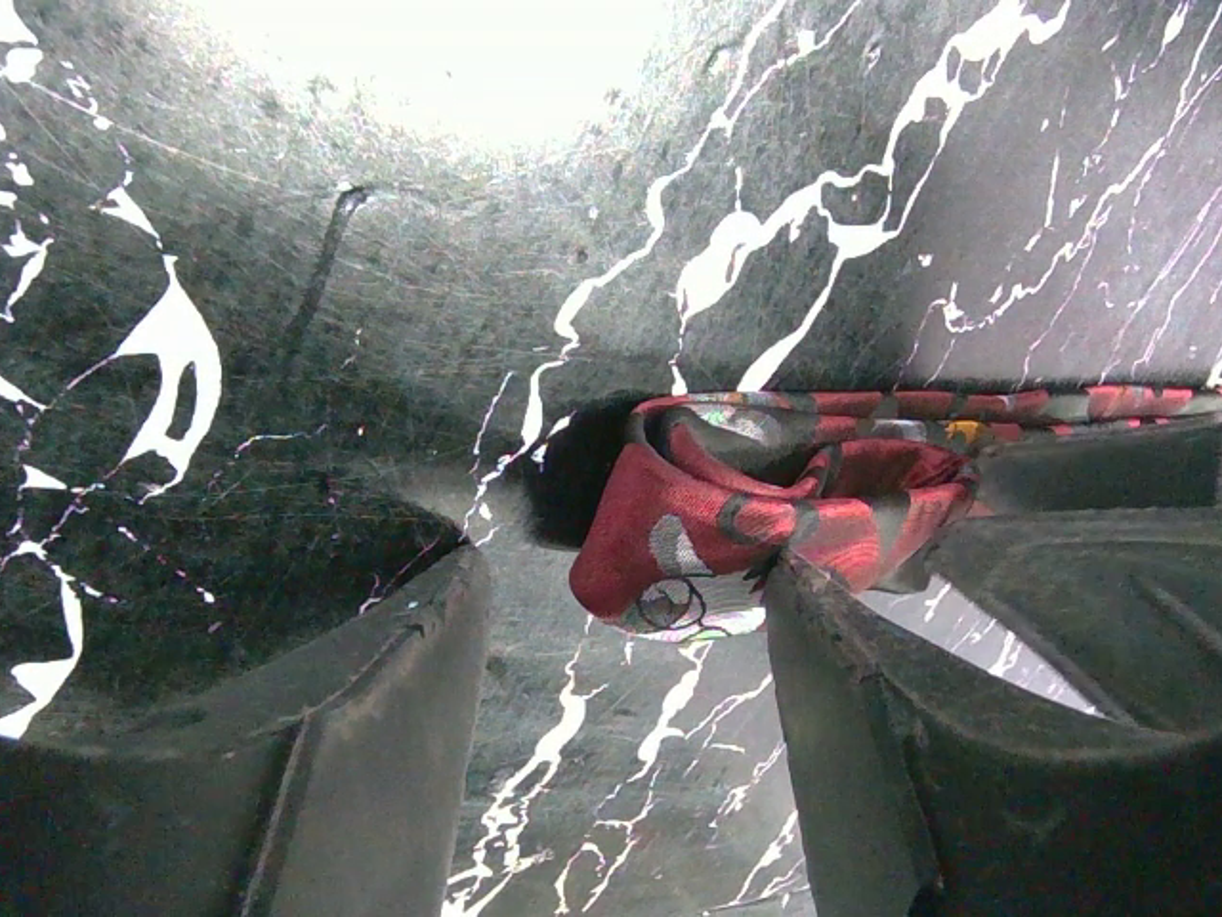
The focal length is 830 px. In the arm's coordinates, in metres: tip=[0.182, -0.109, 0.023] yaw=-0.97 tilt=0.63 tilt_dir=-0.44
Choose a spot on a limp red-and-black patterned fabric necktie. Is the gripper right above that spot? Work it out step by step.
Limp red-and-black patterned fabric necktie: pixel (688, 511)
Where the gripper would land: (623, 564)
Gap right in the picture ≈ 0.005 m
Gap up in the picture ≈ 0.017 m
Picture right, in the arm's axes = (cos(yaw), sin(yaw)) = (cos(-0.97), sin(-0.97)) = (0.565, -0.825)
Picture up, in the arm's axes = (-sin(yaw), cos(yaw)) = (0.825, 0.565)
Move = gap right × picture right + gap up × picture up = 0.005 × (0.565, -0.825) + 0.017 × (0.825, 0.565) = (0.017, 0.005) m
New position = tip + move = (0.182, -0.109) + (0.017, 0.005) = (0.199, -0.104) m
Length of the move = √(0.017² + 0.005²) = 0.018 m
Lined up (within 0.02 m)? 0.018 < 0.02, so yes
